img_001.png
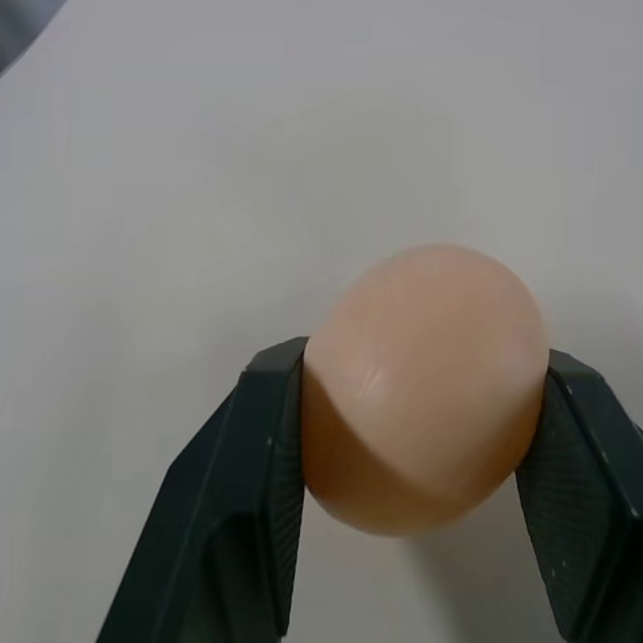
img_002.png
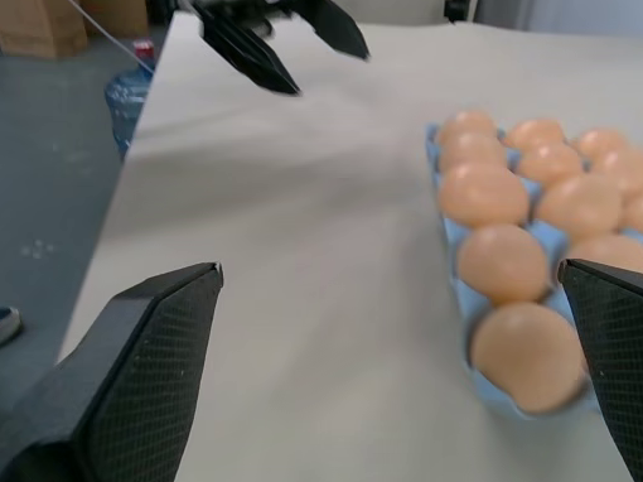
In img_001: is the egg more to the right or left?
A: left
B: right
B
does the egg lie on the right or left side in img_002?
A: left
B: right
B
